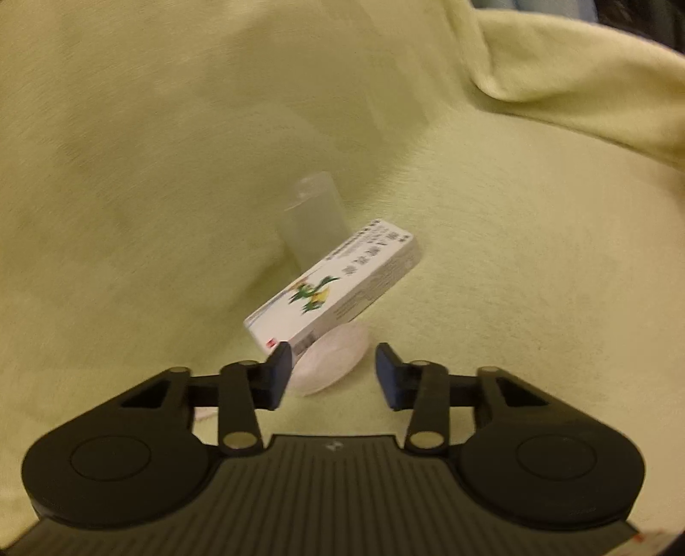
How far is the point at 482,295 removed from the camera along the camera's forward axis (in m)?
0.191

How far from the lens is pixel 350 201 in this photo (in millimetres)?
256

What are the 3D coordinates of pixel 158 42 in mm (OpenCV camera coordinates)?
(-79, -101, 99)

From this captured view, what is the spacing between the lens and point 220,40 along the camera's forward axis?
12.3 centimetres

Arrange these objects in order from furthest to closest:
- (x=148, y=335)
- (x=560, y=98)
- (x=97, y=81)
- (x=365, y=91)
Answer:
(x=560, y=98) > (x=365, y=91) > (x=148, y=335) > (x=97, y=81)

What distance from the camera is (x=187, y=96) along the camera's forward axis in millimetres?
123

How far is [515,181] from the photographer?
0.263m

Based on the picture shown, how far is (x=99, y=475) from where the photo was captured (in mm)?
37

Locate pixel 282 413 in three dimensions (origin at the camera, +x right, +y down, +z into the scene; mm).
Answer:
(-30, 81, 167)

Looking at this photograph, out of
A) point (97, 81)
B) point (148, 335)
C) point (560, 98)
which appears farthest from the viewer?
point (560, 98)

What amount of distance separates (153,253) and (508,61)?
18.62 inches

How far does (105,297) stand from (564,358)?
243 mm

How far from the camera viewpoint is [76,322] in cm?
10.9

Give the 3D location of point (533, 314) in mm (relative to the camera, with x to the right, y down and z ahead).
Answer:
(122, 28, 172)

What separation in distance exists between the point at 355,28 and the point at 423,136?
166mm

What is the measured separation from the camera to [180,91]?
0.392 feet

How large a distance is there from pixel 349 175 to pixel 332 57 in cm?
9.5

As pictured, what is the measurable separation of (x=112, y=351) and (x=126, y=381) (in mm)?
26

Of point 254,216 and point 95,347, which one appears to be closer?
point 95,347

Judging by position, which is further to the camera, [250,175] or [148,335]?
[250,175]

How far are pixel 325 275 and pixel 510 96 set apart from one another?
1.263 feet

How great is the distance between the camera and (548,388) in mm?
139

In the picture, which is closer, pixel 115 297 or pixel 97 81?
pixel 97 81
